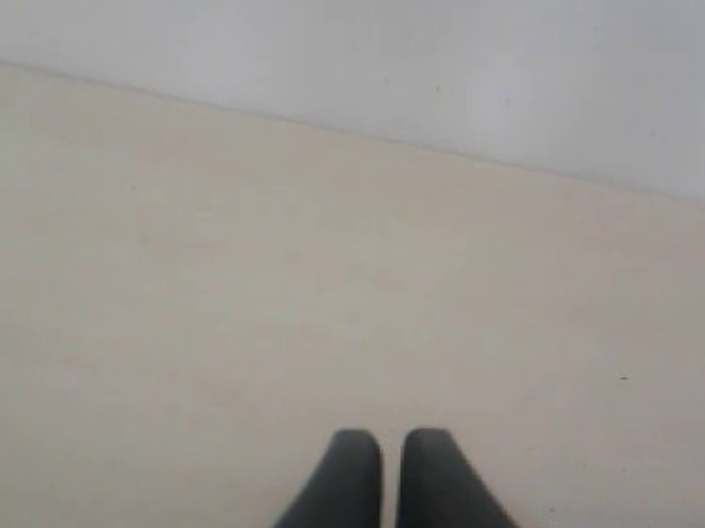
Identify whichever of the surface at (346, 192) and the surface at (123, 416) lies farther from the camera. Reply in plain English. The surface at (346, 192), I'd say.
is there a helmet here no
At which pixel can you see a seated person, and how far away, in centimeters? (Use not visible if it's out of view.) not visible
Point to the table. (Use not visible if it's out of view.) (85, 346)
